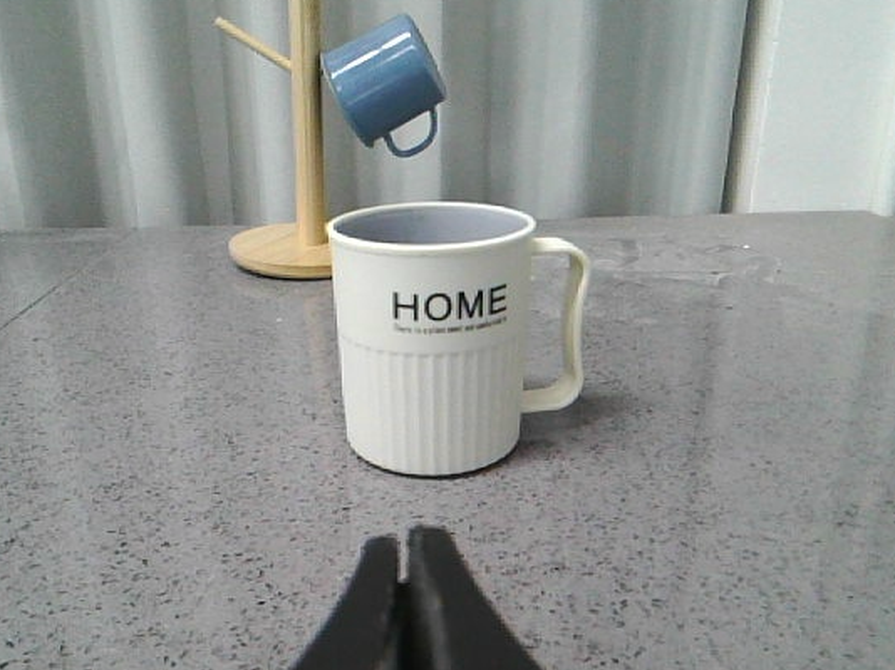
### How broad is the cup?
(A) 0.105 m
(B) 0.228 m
A

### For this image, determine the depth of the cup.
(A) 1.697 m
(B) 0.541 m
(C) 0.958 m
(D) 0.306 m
D

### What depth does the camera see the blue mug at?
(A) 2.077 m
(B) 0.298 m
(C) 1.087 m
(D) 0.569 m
D

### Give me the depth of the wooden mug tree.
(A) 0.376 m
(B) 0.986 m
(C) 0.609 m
C

